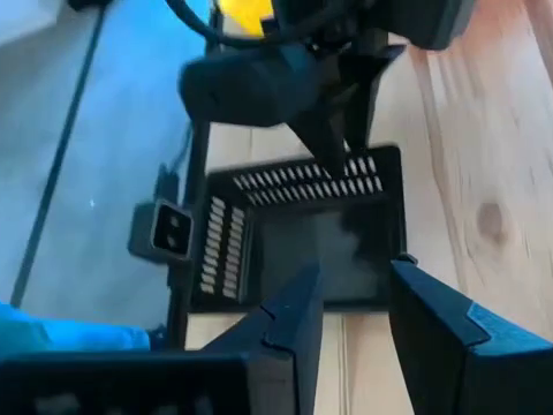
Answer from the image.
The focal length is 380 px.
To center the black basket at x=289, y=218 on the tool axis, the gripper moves 38 mm left and 65 mm down.
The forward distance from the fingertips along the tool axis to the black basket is 204 mm.
